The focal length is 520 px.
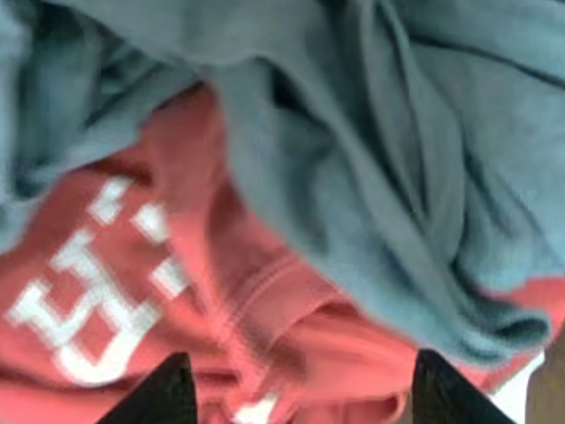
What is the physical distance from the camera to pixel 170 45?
0.415 ft

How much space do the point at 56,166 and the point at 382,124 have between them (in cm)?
9.9

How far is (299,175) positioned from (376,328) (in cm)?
6.0

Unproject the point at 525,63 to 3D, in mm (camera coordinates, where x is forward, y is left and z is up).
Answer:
(126, -61, 37)

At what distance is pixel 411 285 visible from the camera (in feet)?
0.41

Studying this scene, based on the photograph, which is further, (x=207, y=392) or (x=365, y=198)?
(x=207, y=392)

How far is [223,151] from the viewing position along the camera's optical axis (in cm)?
14.4

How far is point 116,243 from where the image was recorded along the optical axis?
171mm

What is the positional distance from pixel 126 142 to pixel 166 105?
0.02 metres

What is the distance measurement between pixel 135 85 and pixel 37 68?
0.03 meters

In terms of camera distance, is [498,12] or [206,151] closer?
[498,12]

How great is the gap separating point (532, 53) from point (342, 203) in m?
0.06

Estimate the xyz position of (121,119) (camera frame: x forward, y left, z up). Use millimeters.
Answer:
(169, 51, 30)

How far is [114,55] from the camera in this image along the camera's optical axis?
0.16 metres

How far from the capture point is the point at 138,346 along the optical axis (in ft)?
0.51

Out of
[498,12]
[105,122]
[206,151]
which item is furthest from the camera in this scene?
[105,122]

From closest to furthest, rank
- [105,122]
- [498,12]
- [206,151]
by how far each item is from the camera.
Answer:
[498,12], [206,151], [105,122]

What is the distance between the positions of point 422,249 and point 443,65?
1.82 inches

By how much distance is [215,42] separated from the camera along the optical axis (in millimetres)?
124

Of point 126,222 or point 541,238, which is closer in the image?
point 541,238

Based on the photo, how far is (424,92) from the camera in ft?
0.40

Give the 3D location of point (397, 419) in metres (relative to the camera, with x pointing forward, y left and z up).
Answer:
(0.207, -0.046, -0.082)

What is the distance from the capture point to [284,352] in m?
0.15
